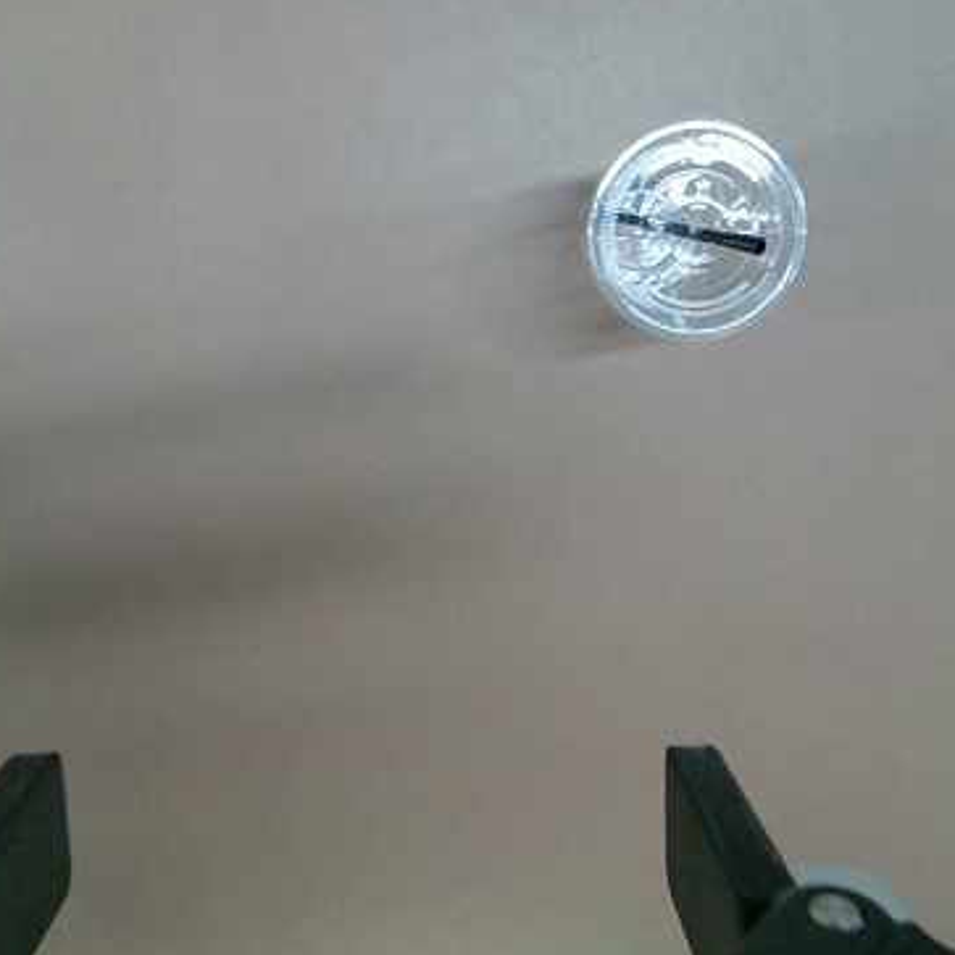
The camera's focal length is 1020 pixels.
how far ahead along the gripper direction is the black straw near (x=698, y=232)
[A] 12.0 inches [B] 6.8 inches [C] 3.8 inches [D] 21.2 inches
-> A
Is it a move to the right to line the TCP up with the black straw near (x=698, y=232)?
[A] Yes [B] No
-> A
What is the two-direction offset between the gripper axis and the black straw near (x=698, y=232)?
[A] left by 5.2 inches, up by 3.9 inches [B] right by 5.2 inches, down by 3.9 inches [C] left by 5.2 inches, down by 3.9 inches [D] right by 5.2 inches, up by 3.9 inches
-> D
